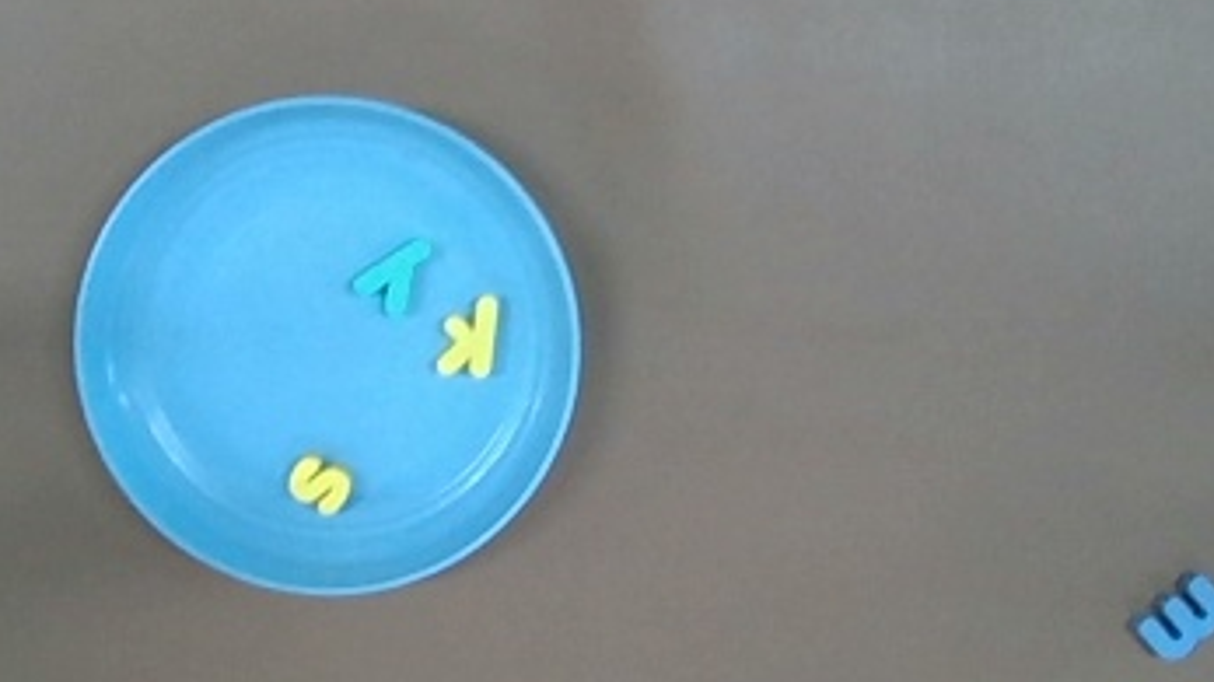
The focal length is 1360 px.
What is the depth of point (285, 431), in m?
0.555
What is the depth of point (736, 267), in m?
0.555
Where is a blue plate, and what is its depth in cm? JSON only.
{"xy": [309, 396], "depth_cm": 55.4}
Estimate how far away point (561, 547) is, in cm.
56.7
